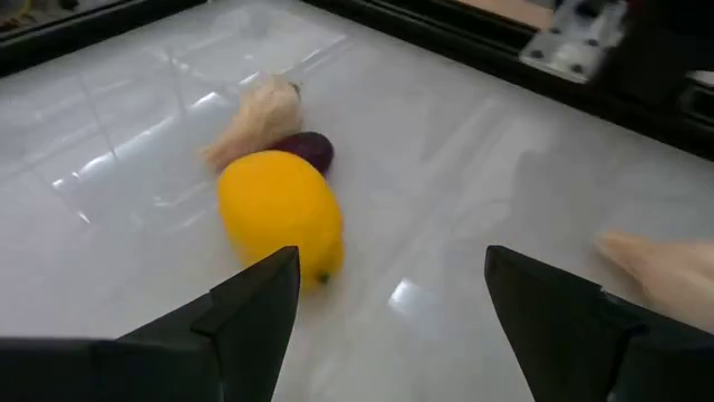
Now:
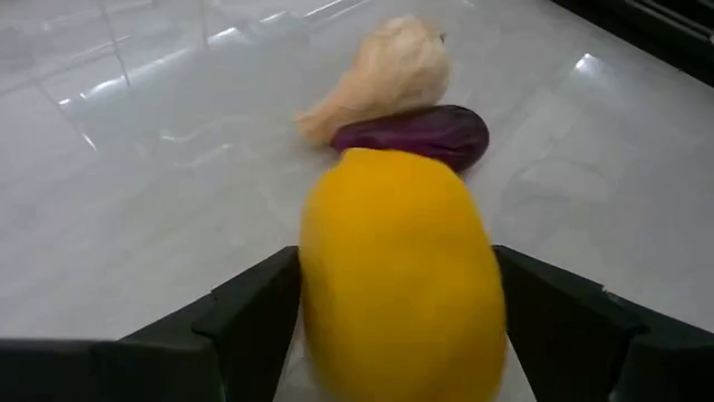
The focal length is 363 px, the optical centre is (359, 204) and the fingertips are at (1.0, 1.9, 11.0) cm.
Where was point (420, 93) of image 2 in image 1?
[280, 125]
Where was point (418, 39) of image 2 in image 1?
[271, 90]
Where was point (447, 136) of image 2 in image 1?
[299, 151]
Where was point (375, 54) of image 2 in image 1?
[246, 103]
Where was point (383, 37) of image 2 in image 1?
[250, 92]
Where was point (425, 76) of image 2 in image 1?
[280, 113]
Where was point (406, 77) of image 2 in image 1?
[266, 115]
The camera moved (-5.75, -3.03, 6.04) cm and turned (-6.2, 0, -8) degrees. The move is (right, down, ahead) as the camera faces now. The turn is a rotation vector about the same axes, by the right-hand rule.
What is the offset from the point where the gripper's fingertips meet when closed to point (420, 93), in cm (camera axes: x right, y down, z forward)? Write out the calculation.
In image 1: (280, 125)
Lens distortion: small
With the camera's turn undone = (280, 125) rotated by (6.2, 0, 8) degrees = (292, 72)
Shift in x = 292 - 420 = -128 px
Pixels from centre = 292 - 359 = -67 px
Depth = (focal length * move right - pixels from centre * move ahead) / shift = (363 * (-5.75) - (-67) * 6.04) / (-128) = (-2087.25 - (-404.68)) / (-128) = -1682.57 / (-128) = 13.1 cm
Right of the camera = (x - centre x) * depth / focal length = (420 - 359) * 13.1 / 363 = 2.2 cm
Down from the camera = (y - centre y) * depth / focal length = (93 - 204) * 13.1 / 363 = -4.0 cm
Offset = (right, down, depth) - fingertips = (2.2, -4.0, 13.1) - (1.0, 1.9, 11.0) = (1.2, -5.9, 2.1) cm
Between the fingers? no
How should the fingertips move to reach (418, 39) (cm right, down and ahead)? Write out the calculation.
In image 1: (271, 90)
Lens distortion: small
With the camera's turn undone = (271, 90) rotated by (6.2, 0, 8) degrees = (287, 33)
Shift in x = 287 - 418 = -131 px
Pixels from centre = 287 - 359 = -72 px
Depth = (focal length * move right - pixels from centre * move ahead) / shift = (363 * (-5.75) - (-72) * 6.04) / (-131) = (-2087.25 - (-434.88)) / (-131) = -1652.37 / (-131) = 12.6 cm
Right of the camera = (x - centre x) * depth / focal length = (418 - 359) * 12.6 / 363 = 2.0 cm
Down from the camera = (y - centre y) * depth / focal length = (39 - 204) * 12.6 / 363 = -5.7 cm
Offset = (right, down, depth) - fingertips = (2.0, -5.7, 12.6) - (1.0, 1.9, 11.0) = (1.0, -7.6, 1.6) cm
Between the fingers? no
